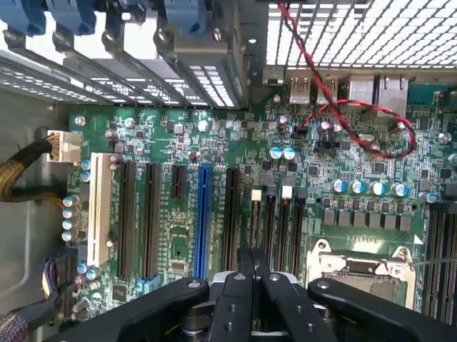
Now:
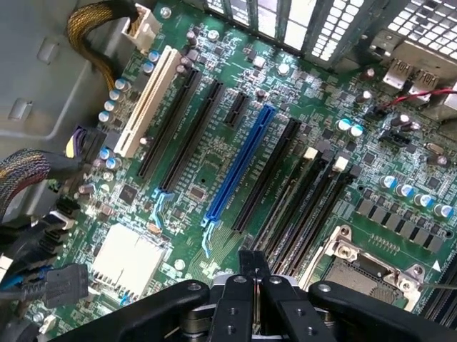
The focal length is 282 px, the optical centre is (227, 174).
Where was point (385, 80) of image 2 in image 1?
[291, 101]
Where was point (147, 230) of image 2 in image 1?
hidden
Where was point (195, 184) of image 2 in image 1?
[173, 259]
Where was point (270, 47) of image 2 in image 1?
[183, 110]
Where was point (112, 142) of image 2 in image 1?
[84, 255]
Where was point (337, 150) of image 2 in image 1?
[281, 177]
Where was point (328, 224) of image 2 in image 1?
[305, 244]
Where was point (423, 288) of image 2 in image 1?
[414, 267]
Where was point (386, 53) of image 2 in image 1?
[279, 81]
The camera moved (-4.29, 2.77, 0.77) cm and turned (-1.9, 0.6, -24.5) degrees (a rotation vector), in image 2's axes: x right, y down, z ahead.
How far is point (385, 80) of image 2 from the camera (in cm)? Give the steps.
In image 1: (291, 101)
Lens distortion: small
Without the rotation = (291, 101) rotated by (1.9, -0.6, 24.5) degrees = (315, 124)
Disparity in x = 315 - 385 = -70 px
Pixels from centre = 315 - 227 = 88 px
Depth = (focal length · move right - pixels from centre · move ahead) / disparity = (282 · (-4.29) - 88 · 0.77) / (-70) = (-1209.78 - 67.76) / (-70) = -1277.54 / (-70) = 18.3 cm
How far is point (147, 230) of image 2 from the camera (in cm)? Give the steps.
In image 1: hidden, so can't triangulate
Depth by eye ≈ 21.7 cm
